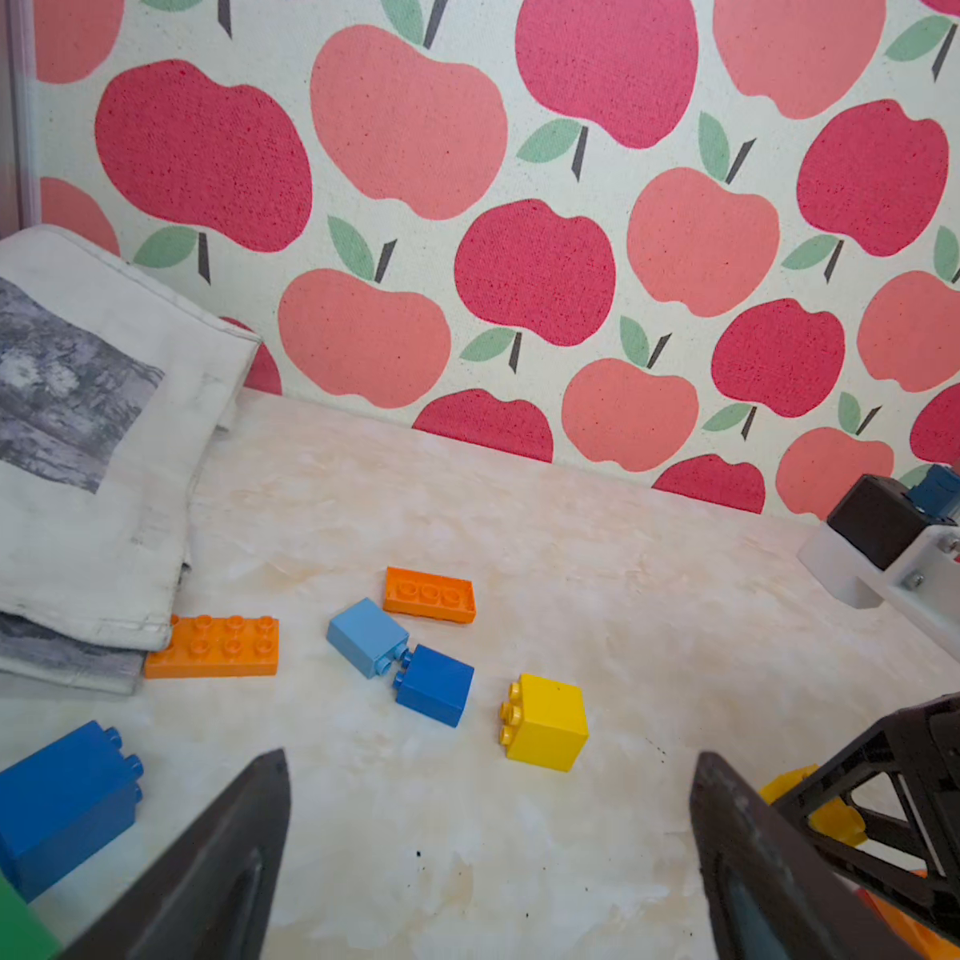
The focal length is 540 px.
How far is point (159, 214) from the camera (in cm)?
51.2
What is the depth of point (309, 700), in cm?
29.7
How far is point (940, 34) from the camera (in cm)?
54.8
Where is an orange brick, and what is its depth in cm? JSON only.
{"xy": [214, 648], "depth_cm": 29.2}
